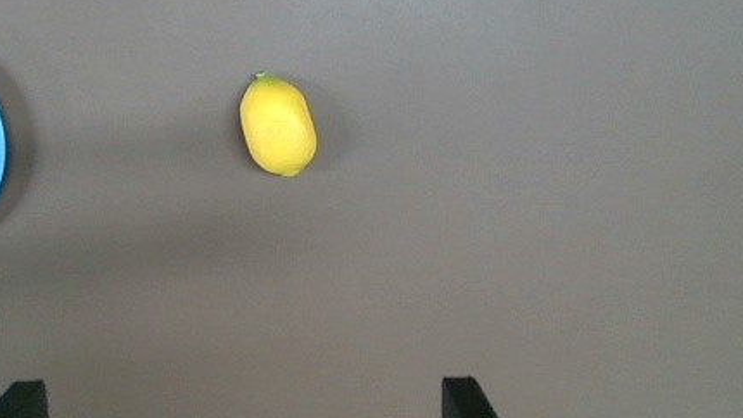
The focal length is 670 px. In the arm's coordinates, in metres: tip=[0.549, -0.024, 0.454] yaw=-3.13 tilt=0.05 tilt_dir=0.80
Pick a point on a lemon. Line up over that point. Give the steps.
Lemon: at (277, 125)
Spot straight below the gripper: (289, 144)
Offset right in the picture ≈ -0.010 m
Offset up in the picture ≈ 0.016 m
Picture right, in the arm's axes = (cos(yaw), sin(yaw)) = (cos(-3.13), sin(-3.13)) = (-1.000, -0.012)
Picture up, in the arm's axes = (-sin(yaw), cos(yaw)) = (0.012, -1.000)
Move = offset right * picture right + offset up * picture up = -0.010 * (-1.000, -0.012) + 0.016 * (0.012, -1.000) = (0.010, -0.016) m
Target = tip + move = (0.549, -0.024) + (0.010, -0.016) = (0.559, -0.040) m
Distance to move = sqrt(0.010^2 + (-0.016)^2) = 0.019 m
Lined up already (within 0.02 m)? 0.019 < 0.02, so yes
